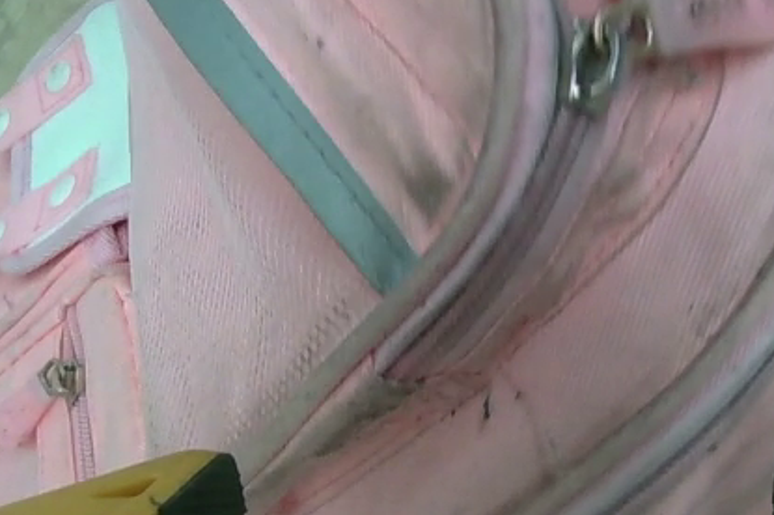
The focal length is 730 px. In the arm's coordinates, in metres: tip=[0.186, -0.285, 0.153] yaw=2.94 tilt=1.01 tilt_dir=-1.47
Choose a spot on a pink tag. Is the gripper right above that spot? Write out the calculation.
Pink tag: at (58, 83)
Where the gripper would land: (590, 500)
Gap right in the image ≈ -0.198 m
Gap up in the image ≈ 0.150 m
Image right, in the arm's axes = (cos(yaw), sin(yaw)) = (cos(2.94), sin(2.94)) = (-0.980, 0.200)
Image up, in the arm's axes = (-sin(yaw), cos(yaw)) = (-0.200, -0.980)
Move = gap right × image right + gap up × image up = -0.198 × (-0.980, 0.200) + 0.150 × (-0.200, -0.980) = (0.164, -0.187) m
Target = tip + move = (0.186, -0.285) + (0.164, -0.187) = (0.350, -0.472) m
Length of the move = √(0.164² + (-0.187)²) = 0.249 m
Lined up (within 0.02 m)? 0.249 ≥ 0.02, so no
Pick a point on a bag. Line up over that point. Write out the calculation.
Bag: at (655, 129)
Where the gripper would land: (590, 500)
Gap right in the image ≈ 0.021 m
Gap up in the image ≈ 0.056 m
Image right, in the arm's axes = (cos(yaw), sin(yaw)) = (cos(2.94), sin(2.94)) = (-0.980, 0.200)
Image up, in the arm's axes = (-sin(yaw), cos(yaw)) = (-0.200, -0.980)
Move = gap right × image right + gap up × image up = 0.021 × (-0.980, 0.200) + 0.056 × (-0.200, -0.980) = (-0.032, -0.051) m
Target = tip + move = (0.186, -0.285) + (-0.032, -0.051) = (0.154, -0.336) m
Length of the move = √((-0.032)² + (-0.051)²) = 0.060 m
Already lined up (within 0.02 m)? 0.060 ≥ 0.02, so no
